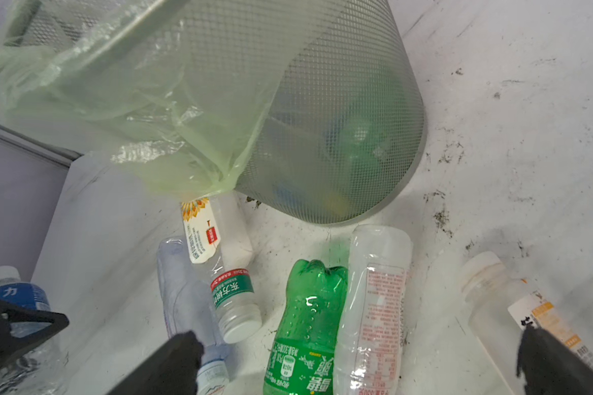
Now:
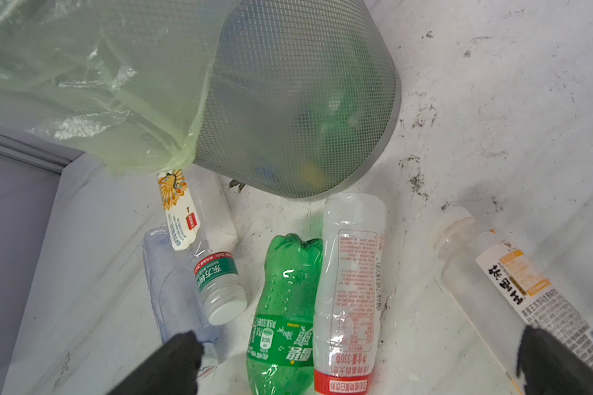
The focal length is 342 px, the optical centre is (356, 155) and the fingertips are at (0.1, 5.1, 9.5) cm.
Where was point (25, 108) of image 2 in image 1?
[88, 134]
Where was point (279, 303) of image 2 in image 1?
[302, 330]
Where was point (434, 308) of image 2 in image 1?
[455, 349]
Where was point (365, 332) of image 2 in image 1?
[388, 369]
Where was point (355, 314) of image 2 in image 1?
[379, 349]
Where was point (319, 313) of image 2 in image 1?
[342, 345]
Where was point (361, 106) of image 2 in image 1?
[388, 138]
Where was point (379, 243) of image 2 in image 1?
[405, 279]
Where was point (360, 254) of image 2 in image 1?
[387, 289]
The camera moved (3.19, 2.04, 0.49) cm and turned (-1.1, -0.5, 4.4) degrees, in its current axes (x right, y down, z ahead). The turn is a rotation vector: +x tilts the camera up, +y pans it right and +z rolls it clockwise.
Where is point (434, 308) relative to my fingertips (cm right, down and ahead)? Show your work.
Same point in image 1: (455, 349)
Lens distortion: small
Without the rotation = (455, 349) rotated by (1.1, 0.5, -4.4) degrees = (471, 333)
Shift in x = 471 - 434 = 37 px
Pixels from centre = 471 - 356 = 115 px
Depth = (focal length * move right - pixels from centre * move ahead) / shift = (342 * 3.19 - 115 * 0.49) / 37 = (1090.98 - 56.35) / 37 = 1034.63 / 37 = 28.0 cm
Right of the camera ~ 6.4 cm
Down from the camera ~ 11.7 cm
From the fingertips = (right, down, depth) - fingertips = (6.4, 11.7, 28.0) - (0.1, 5.1, 9.5) = (6.3, 6.6, 18.5) cm
Between the fingers? no
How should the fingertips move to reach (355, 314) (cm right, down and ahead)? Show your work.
Same point in image 1: (379, 349)
Lens distortion: small
Without the rotation = (379, 349) rotated by (1.1, 0.5, -4.4) degrees = (396, 338)
Shift in x = 396 - 355 = 41 px
Pixels from centre = 396 - 356 = 40 px
Depth = (focal length * move right - pixels from centre * move ahead) / shift = (342 * 3.19 - 40 * 0.49) / 41 = (1090.98 - 19.6) / 41 = 1071.38 / 41 = 26.1 cm
Right of the camera ~ -0.1 cm
Down from the camera ~ 11.3 cm
From the fingertips = (right, down, depth) - fingertips = (-0.1, 11.3, 26.1) - (0.1, 5.1, 9.5) = (-0.2, 6.2, 16.6) cm
Between the fingers? no
